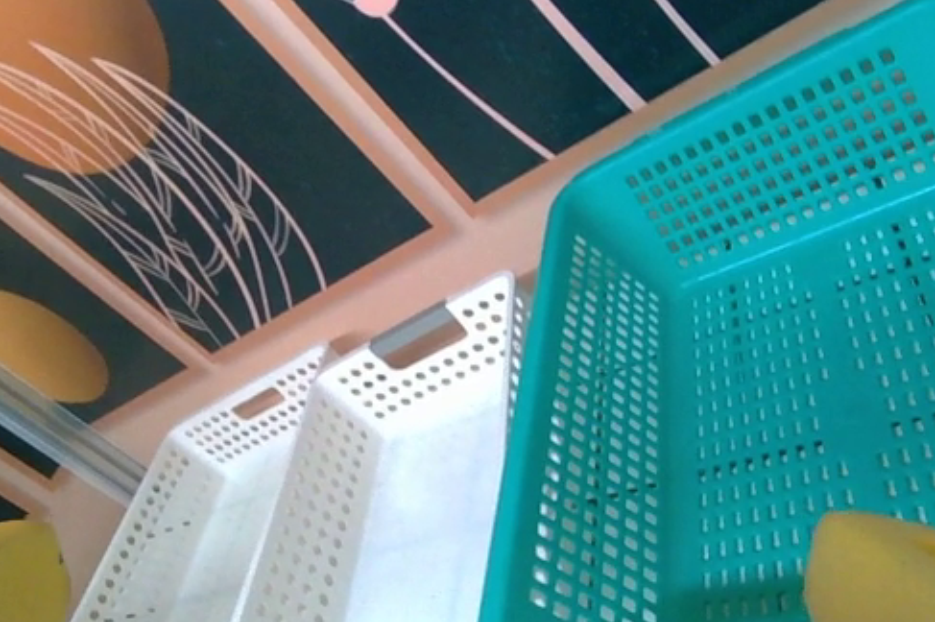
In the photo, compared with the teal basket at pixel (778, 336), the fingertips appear lower.
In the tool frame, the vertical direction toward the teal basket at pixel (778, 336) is down.
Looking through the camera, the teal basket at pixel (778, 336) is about 17.4 inches away.
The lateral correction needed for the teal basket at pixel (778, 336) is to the right.
